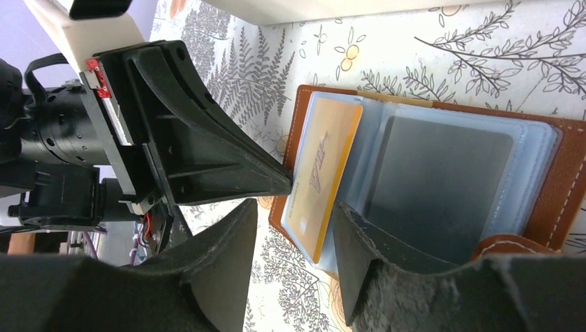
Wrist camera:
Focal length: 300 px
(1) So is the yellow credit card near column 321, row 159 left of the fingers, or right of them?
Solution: right
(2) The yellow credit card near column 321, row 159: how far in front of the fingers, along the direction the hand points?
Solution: 3.0 centimeters
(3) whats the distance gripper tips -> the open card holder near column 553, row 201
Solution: 10.1 centimeters
